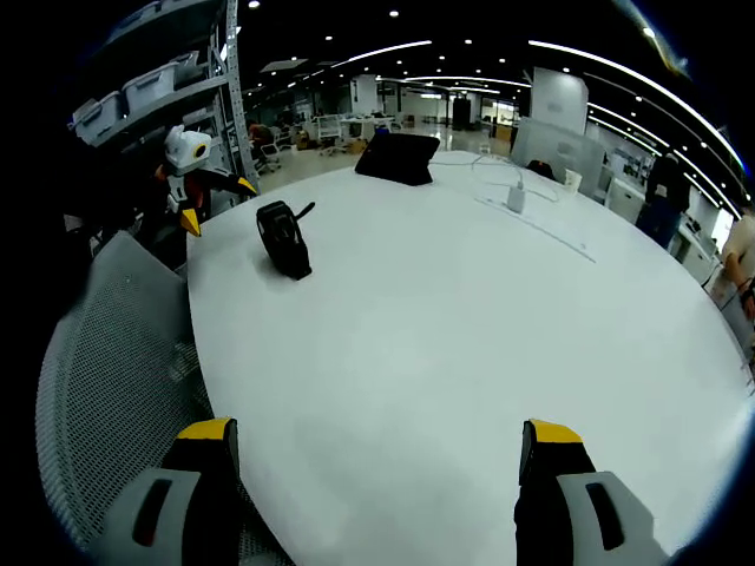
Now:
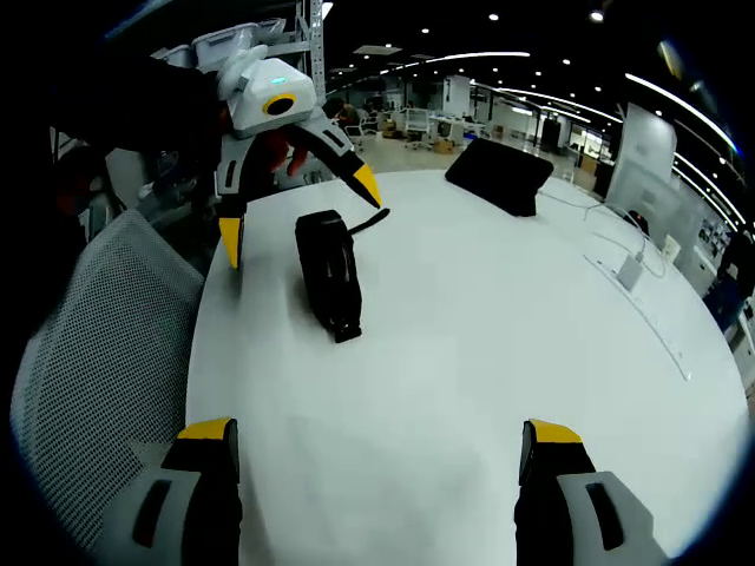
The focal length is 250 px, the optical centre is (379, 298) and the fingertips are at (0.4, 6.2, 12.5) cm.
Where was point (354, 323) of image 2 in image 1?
[305, 264]
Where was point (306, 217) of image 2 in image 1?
[263, 208]
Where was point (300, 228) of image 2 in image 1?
[260, 217]
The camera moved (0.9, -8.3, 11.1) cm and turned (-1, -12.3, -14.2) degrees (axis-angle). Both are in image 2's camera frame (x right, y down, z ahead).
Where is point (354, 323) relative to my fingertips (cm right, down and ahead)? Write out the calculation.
In image 1: (305, 264)
Lens distortion: small
With the camera's turn undone = (305, 264) rotated by (1, 12.3, 14.2) degrees = (371, 251)
Shift in y = 251 - 323 = -72 px
Pixels from centre = 251 - 298 = -47 px
Depth = (focal length × move down - pixels from centre × move ahead) / shift = (250 × (-8.3) - (-47) × 11.1) / (-72) = (-2075 - (-521.7)) / (-72) = -1553.3 / (-72) = 21.6 cm
Right of the camera = (x - centre x) × depth / focal length = (354 - 379) × 21.6 / 250 = -2.2 cm
Down from the camera = (y - centre y) × depth / focal length = (323 - 298) × 21.6 / 250 = 2.2 cm
From the fingertips = (right, down, depth) - fingertips = (-2.2, 2.2, 21.6) - (0.4, 6.2, 12.5) = (-2.6, -4.0, 9.1) cm
If I closed now, would that point be between the fingertips? no
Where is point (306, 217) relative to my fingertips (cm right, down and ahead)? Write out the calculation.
In image 1: (263, 208)
Lens distortion: too large to triangulate
Depth ≈ 20.7 cm
Right of the camera ≈ -6.5 cm
Down from the camera ≈ -7.2 cm
From the fingertips = (right, down, depth) - fingertips = (-6.5, -7.2, 20.7) - (0.4, 6.2, 12.5) = (-6.9, -13.4, 8.2) cm
If I closed now, would that point be between the fingertips? no
